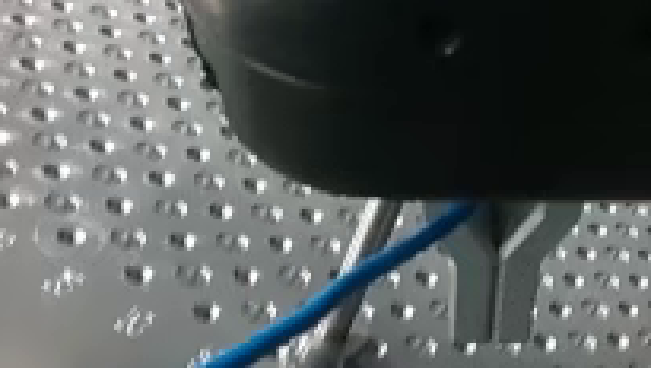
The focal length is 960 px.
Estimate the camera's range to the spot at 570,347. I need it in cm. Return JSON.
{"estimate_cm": 27.6}
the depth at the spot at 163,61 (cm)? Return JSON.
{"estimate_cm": 34.7}
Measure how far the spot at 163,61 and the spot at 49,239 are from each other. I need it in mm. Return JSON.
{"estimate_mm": 113}
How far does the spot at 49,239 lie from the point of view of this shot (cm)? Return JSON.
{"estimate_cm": 25.0}
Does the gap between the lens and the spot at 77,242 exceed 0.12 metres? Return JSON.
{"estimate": true}
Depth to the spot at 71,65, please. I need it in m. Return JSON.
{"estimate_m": 0.326}
